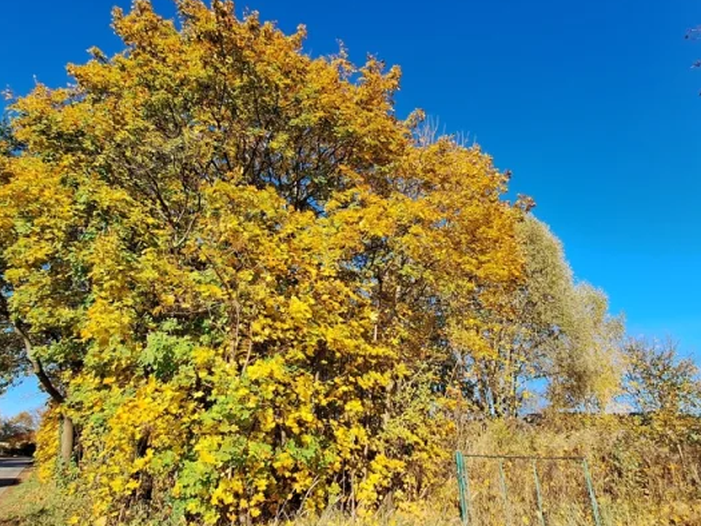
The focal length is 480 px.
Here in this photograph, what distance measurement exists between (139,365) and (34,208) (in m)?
3.55

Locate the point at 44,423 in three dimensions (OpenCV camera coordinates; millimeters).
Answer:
(-8537, 4477, 13473)

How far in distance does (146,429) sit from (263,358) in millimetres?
1804

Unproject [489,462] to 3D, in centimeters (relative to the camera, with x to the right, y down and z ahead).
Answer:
(258, 368, 894)

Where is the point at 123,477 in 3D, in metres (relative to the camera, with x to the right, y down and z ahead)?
(-3.08, 2.90, 6.56)

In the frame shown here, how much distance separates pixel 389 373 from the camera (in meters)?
8.17

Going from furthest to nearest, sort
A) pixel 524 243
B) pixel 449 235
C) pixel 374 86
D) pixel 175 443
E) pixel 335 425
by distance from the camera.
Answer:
pixel 524 243 > pixel 374 86 > pixel 449 235 > pixel 335 425 > pixel 175 443

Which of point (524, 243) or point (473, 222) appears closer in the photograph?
point (473, 222)

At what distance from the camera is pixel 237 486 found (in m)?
6.19

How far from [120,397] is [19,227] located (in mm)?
3937

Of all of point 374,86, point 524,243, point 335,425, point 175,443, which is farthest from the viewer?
point 524,243

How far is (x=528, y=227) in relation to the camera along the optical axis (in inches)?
873

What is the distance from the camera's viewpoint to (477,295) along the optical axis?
10292 mm

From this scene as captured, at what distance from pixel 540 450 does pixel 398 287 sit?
4893 millimetres

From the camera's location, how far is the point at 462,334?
30.5 feet

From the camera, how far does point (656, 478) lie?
9.65 m

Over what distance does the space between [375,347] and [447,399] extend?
1.97 m

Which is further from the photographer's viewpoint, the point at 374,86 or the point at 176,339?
the point at 374,86

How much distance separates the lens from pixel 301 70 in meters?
10.4

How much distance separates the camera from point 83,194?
8106mm

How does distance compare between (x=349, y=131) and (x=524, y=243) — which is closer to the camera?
(x=349, y=131)

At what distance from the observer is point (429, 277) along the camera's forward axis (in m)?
8.65

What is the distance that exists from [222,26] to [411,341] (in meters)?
7.58
